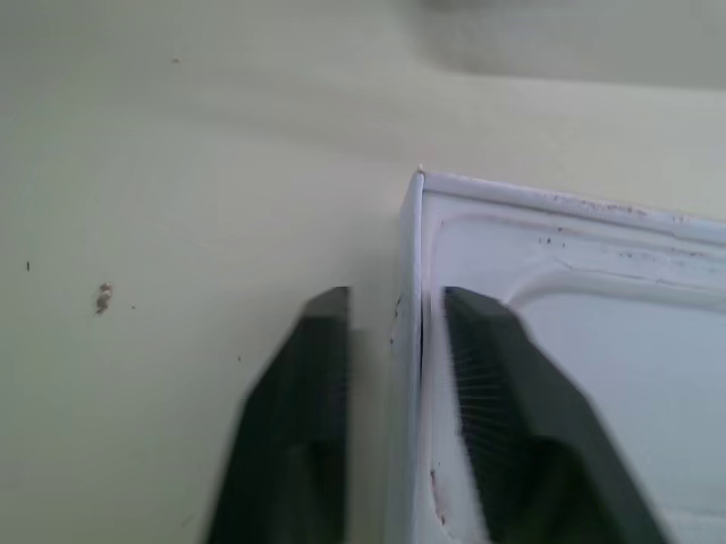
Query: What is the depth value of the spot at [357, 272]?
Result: Approximately 11.7 cm.
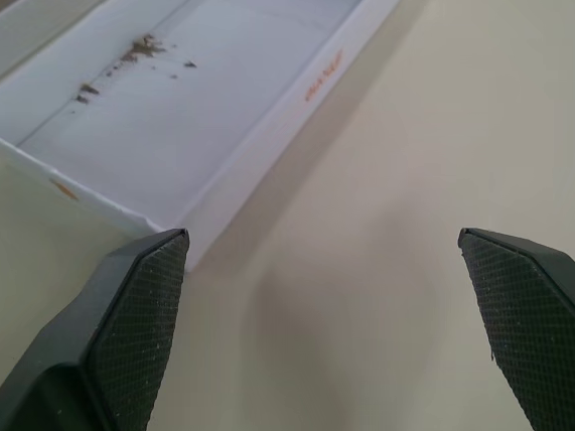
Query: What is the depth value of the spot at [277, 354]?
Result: Approximately 12.3 cm.
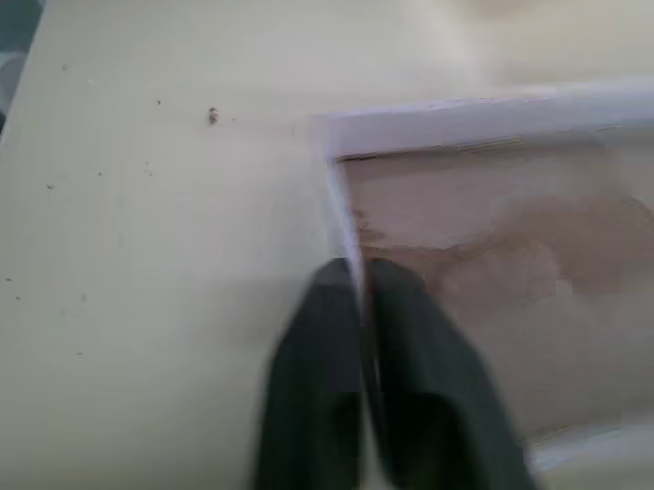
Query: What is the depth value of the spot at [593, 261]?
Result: Approximately 10.9 cm.
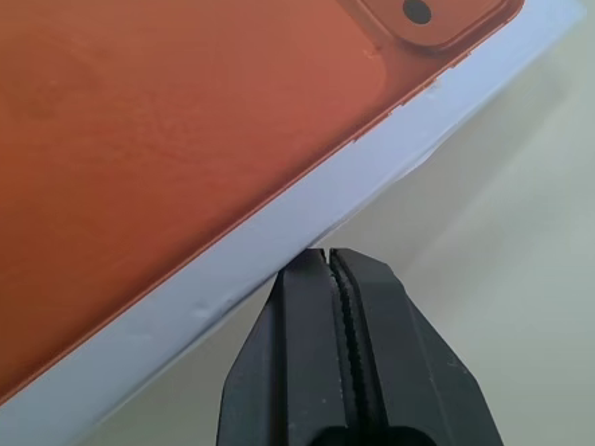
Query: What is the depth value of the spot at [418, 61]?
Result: Approximately 11.2 cm.
